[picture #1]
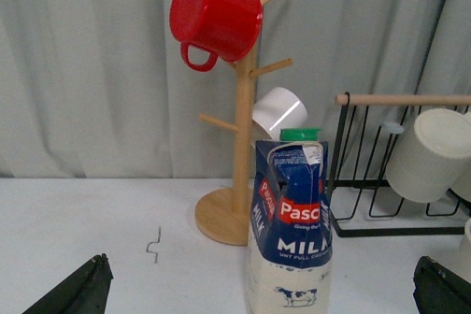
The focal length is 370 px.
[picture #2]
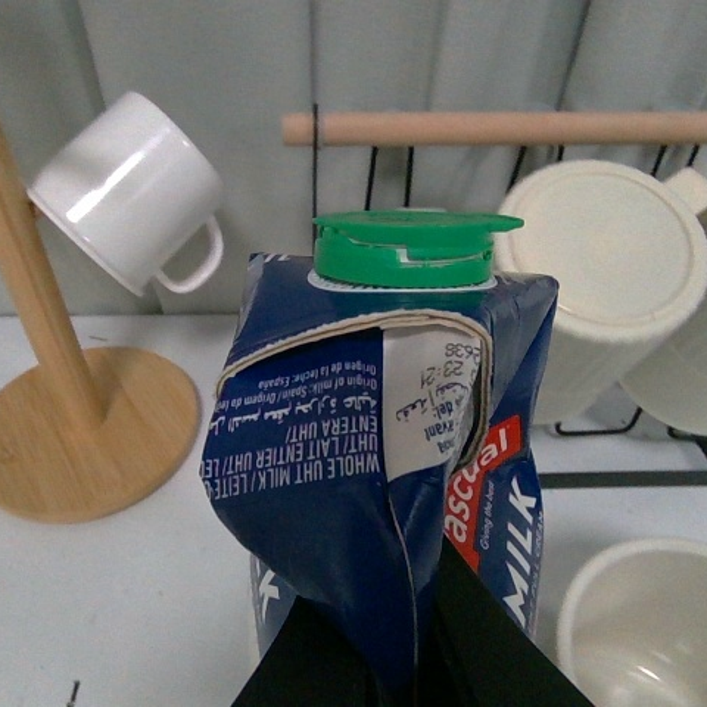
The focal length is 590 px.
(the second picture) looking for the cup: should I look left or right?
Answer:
right
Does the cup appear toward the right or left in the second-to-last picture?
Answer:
right
